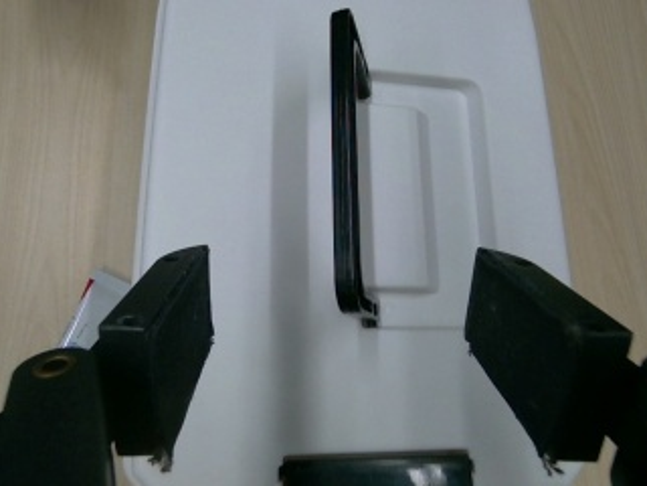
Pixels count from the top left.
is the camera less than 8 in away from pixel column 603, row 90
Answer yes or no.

no

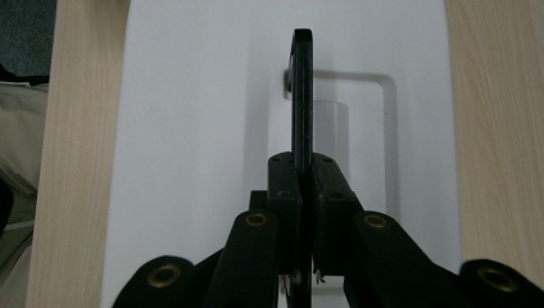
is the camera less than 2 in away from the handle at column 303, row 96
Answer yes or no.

no

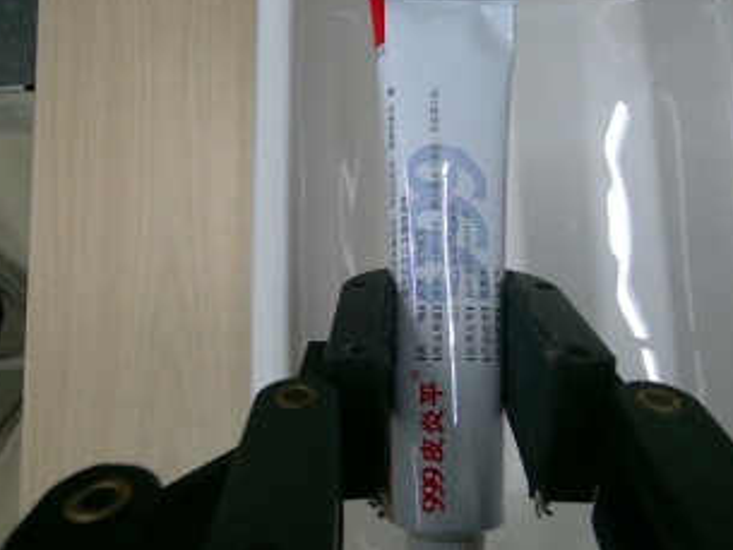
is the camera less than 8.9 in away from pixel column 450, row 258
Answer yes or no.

yes

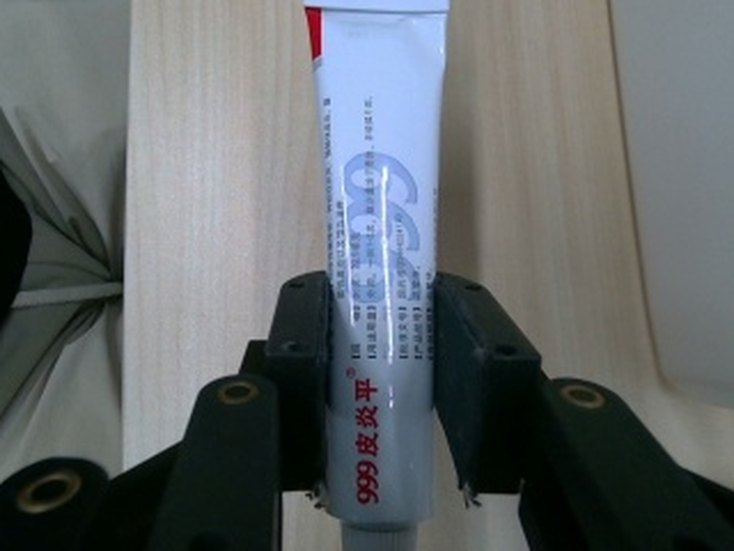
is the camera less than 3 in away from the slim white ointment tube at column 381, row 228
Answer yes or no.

no

